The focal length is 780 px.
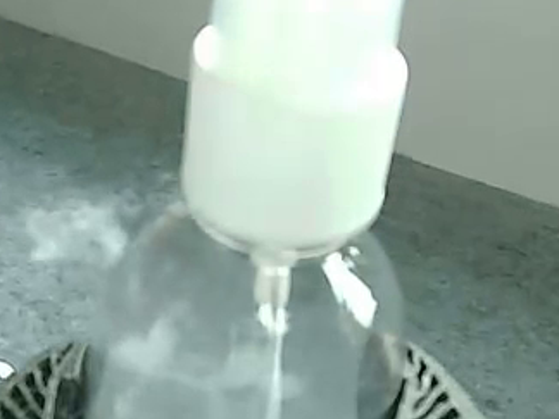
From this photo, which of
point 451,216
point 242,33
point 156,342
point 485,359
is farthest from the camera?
point 451,216

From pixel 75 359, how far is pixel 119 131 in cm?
37.4

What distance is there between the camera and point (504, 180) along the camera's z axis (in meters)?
0.502

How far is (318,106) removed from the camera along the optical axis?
78 millimetres

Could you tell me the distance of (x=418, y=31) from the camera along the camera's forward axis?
0.496 metres

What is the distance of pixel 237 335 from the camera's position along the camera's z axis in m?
0.095

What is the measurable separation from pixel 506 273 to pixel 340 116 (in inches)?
13.70

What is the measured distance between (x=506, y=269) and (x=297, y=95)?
353 mm

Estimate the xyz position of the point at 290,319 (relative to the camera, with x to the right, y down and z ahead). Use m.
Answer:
(0.001, 0.013, 0.094)

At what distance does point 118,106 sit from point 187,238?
42.5cm

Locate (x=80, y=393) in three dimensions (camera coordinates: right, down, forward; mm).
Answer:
(-29, 27, 111)

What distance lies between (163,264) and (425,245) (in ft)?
1.083

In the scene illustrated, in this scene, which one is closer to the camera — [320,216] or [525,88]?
[320,216]

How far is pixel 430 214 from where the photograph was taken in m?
0.444

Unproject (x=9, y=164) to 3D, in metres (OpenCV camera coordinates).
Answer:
(-0.150, -0.025, 0.422)

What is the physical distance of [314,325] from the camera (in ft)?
0.314

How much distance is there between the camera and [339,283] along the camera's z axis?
0.315ft

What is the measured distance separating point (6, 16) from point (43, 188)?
0.314m

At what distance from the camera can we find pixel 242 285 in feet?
0.306

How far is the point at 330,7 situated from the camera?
0.239 ft

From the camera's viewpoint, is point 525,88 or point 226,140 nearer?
point 226,140

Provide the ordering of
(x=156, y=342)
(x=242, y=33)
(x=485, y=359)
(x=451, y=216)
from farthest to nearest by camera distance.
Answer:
1. (x=451, y=216)
2. (x=485, y=359)
3. (x=156, y=342)
4. (x=242, y=33)

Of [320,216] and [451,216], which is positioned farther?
[451,216]
